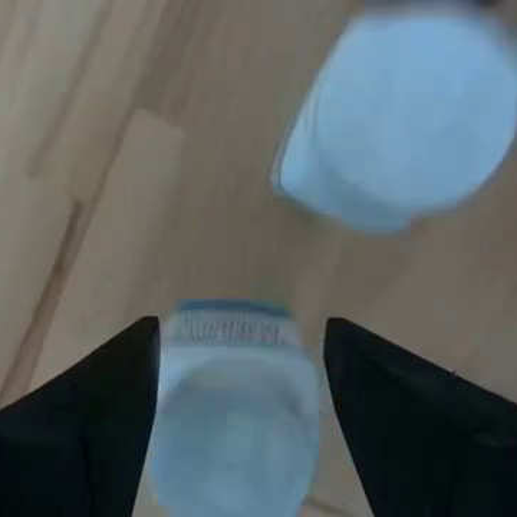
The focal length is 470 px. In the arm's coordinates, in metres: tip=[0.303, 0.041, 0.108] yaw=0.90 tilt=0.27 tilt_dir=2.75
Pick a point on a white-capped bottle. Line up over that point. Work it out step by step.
White-capped bottle: pixel (233, 430)
Spot straight below the gripper: (248, 295)
Offset right in the picture ≈ -0.003 m
Offset up in the picture ≈ -0.022 m
Picture right, in the arm's axes = (cos(yaw), sin(yaw)) = (cos(0.90), sin(0.90)) = (0.622, 0.783)
Picture up, in the arm's axes = (-sin(yaw), cos(yaw)) = (-0.783, 0.622)
Move = offset right × picture right + offset up × picture up = -0.003 × (0.622, 0.783) + (-0.022) × (-0.783, 0.622) = (0.015, -0.016) m
Goal = tip + move = (0.303, 0.041) + (0.015, -0.016) = (0.318, 0.025) m
Length of the move = √(0.015² + (-0.016)²) = 0.022 m
Already lined up (within 0.02 m)? 0.022 ≥ 0.02, so no
